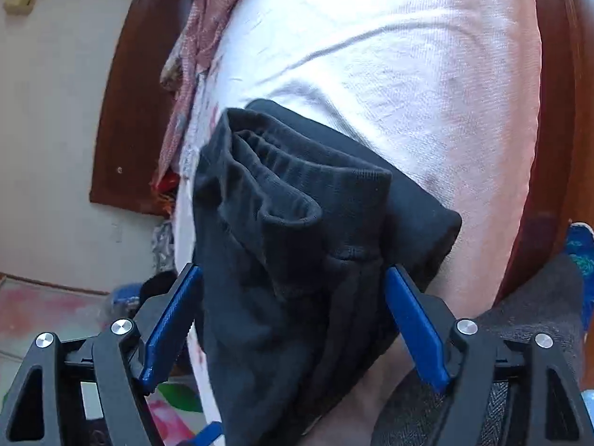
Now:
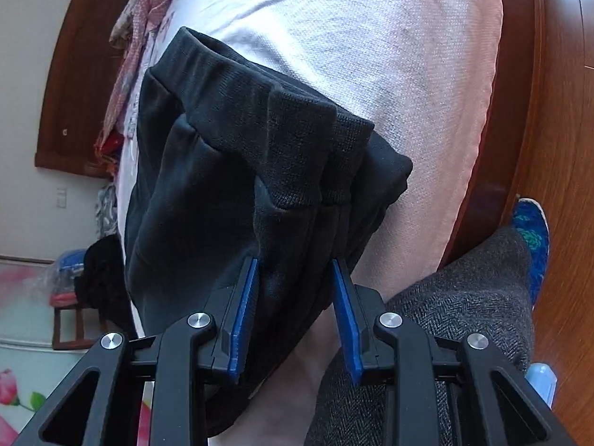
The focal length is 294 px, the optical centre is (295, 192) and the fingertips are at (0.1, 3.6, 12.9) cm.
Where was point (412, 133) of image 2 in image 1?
[464, 182]
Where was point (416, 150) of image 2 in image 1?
[469, 198]
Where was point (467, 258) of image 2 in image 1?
[522, 291]
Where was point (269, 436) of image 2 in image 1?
out of view
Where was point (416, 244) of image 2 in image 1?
[470, 288]
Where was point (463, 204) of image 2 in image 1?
[516, 241]
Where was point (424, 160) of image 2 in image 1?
[476, 207]
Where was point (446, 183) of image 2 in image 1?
[497, 226]
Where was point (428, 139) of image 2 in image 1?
[480, 186]
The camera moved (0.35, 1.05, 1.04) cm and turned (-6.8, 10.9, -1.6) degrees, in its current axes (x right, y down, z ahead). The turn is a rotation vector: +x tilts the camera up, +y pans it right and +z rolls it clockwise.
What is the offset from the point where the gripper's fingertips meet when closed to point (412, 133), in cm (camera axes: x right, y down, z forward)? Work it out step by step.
Match in image 1: (464, 182)
Lens distortion: too large to triangulate
Estimated depth ≈ 14.6 cm
Right of the camera ≈ 6.3 cm
Down from the camera ≈ -3.2 cm
Offset = (right, down, depth) − fingertips = (6.3, -3.2, 14.6) − (0.1, 3.6, 12.9) = (6.2, -6.8, 1.7) cm
Between the fingers? no
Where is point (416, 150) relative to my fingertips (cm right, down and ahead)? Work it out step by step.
Match in image 1: (469, 198)
Lens distortion: too large to triangulate
Estimated depth ≈ 14.9 cm
Right of the camera ≈ 6.6 cm
Down from the camera ≈ -2.3 cm
Offset = (right, down, depth) − fingertips = (6.6, -2.3, 14.9) − (0.1, 3.6, 12.9) = (6.5, -5.9, 2.0) cm
Between the fingers? no
